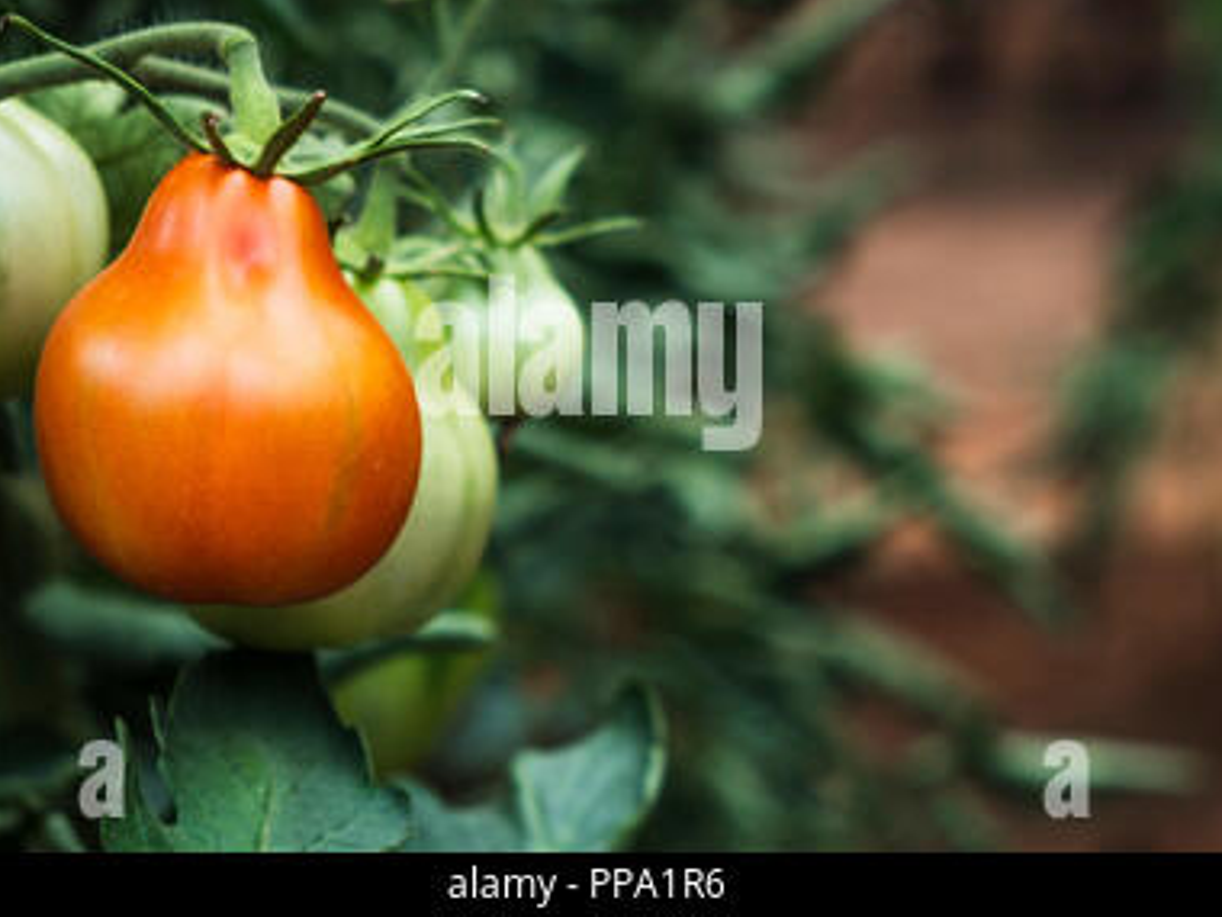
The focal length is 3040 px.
Operator: need width of the ripening red tomato at (226, 403)
Robot: 6.7 cm.
Operator: Could you tell me how far apart the green leaf at (258, 770) and the green tomato at (426, 529) really are?
Robot: 6.3 cm.
Operator: Give me the depth of the green leaf at (258, 770).
Robot: 61.7 cm.
